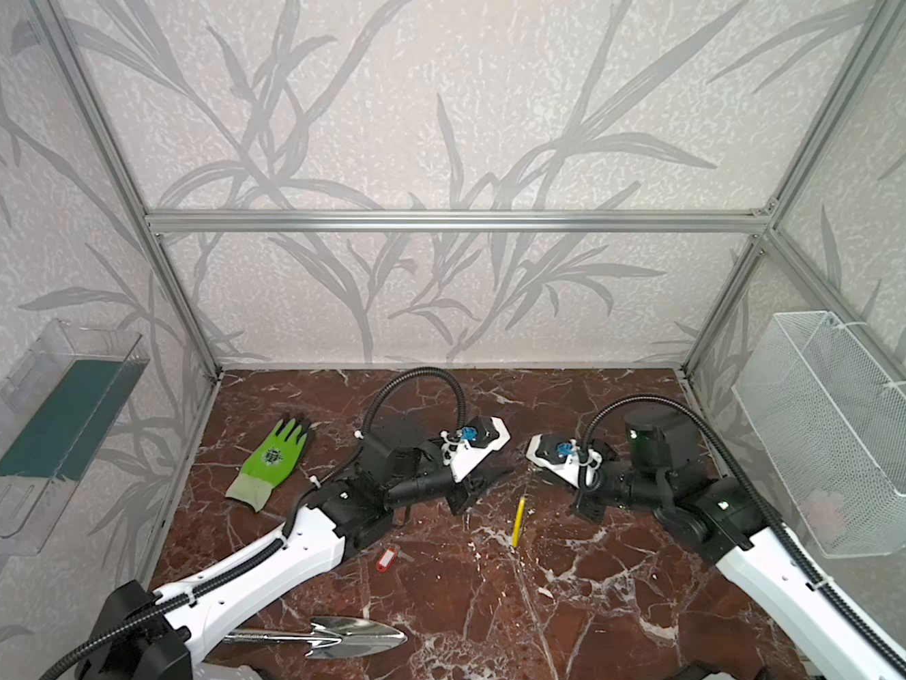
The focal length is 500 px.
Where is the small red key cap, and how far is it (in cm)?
(390, 556), 92.6 cm
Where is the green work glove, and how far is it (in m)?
(273, 461), 1.048 m
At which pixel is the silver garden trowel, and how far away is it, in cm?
(327, 638), 83.7 cm
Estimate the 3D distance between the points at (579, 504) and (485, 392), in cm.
59.6
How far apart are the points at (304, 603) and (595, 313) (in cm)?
88.0
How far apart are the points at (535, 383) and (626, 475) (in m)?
0.62
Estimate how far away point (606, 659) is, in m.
0.82
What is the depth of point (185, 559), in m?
0.93
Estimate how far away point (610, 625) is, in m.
0.85
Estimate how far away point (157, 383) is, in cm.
104.9
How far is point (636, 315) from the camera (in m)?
1.18
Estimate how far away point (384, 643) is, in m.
0.83
